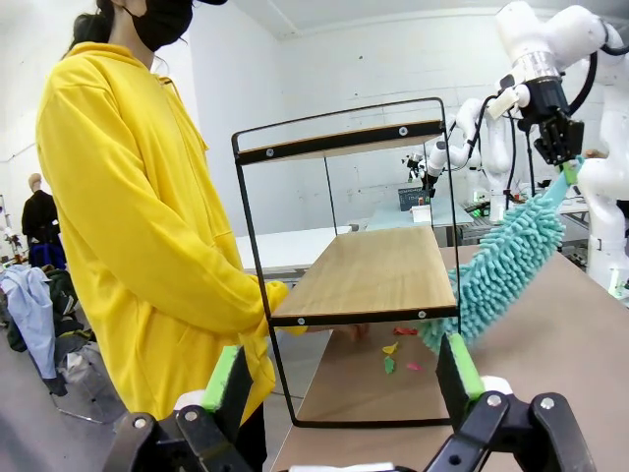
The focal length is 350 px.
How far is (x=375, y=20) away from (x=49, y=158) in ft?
11.838

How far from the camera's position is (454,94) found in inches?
121.35

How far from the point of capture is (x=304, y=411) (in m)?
0.447

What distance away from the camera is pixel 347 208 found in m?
3.636

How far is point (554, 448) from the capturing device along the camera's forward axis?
0.070 meters

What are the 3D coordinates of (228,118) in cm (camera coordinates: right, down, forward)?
(-62.1, -90.5, 219.0)

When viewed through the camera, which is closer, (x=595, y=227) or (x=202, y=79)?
(x=595, y=227)

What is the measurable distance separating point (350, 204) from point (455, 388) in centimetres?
355.5

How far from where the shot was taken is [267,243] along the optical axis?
1.634 meters

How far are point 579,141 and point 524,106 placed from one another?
0.337ft

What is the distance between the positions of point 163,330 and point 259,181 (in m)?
2.343

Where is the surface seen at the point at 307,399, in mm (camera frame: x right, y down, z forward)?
(-21, 206, 475)

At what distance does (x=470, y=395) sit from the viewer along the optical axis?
0.333 feet

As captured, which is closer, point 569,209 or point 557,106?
point 557,106

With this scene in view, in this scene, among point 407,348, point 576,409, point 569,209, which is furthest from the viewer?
point 569,209

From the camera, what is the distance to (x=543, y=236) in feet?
1.399

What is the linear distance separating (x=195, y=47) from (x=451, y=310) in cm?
211.7

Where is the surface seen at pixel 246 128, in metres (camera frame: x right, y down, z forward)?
(-0.551, -0.920, 2.438)

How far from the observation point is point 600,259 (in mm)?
782

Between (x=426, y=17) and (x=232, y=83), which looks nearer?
(x=232, y=83)

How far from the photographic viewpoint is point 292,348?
238.2 cm

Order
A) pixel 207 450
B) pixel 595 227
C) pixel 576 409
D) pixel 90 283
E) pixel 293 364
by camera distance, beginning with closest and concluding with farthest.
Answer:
pixel 207 450, pixel 576 409, pixel 90 283, pixel 595 227, pixel 293 364

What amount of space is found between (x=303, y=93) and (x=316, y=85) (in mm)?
167
